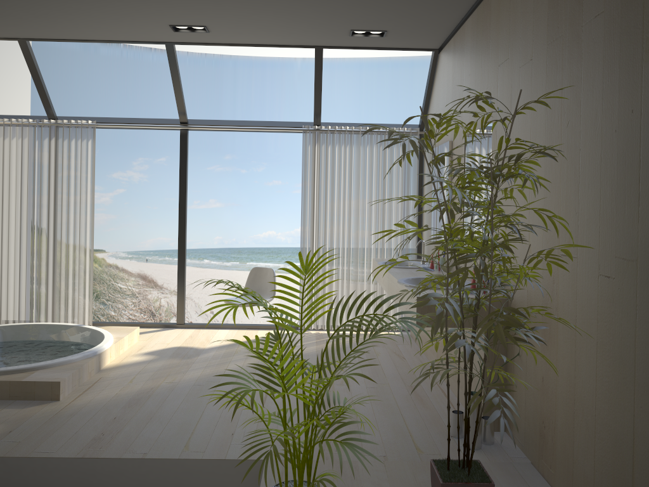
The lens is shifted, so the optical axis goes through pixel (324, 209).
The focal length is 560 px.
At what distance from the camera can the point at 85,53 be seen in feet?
47.6

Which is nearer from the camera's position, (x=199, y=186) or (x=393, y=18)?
(x=393, y=18)

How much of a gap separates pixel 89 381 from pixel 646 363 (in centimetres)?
356

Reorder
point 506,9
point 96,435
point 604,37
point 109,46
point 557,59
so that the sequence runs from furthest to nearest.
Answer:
point 109,46
point 506,9
point 96,435
point 557,59
point 604,37

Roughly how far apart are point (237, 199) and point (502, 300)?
1325 cm

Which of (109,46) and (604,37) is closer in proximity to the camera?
(604,37)

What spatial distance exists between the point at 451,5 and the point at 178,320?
3.98m

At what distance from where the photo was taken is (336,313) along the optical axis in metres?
2.13

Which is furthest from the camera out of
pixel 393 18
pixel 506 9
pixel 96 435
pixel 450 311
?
pixel 393 18

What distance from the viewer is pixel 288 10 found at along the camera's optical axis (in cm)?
423

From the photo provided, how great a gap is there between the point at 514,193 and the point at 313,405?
5.86 feet

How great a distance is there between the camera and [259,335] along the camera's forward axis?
5550mm

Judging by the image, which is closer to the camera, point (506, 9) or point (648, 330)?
point (648, 330)

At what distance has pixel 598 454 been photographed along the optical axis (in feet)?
7.22

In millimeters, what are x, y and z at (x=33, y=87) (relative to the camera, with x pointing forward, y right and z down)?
(13757, -7141, -3005)

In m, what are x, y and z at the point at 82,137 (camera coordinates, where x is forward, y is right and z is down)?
(5.64, -2.44, -0.73)

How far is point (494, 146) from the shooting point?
354 centimetres

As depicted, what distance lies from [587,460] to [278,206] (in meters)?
14.0

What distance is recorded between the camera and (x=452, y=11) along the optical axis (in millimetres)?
4185

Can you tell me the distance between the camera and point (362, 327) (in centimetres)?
571

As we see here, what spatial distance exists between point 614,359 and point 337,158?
12.9 ft

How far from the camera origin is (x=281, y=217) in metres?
16.1

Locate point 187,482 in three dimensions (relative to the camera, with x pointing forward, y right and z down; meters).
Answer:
(2.82, -0.69, 1.37)
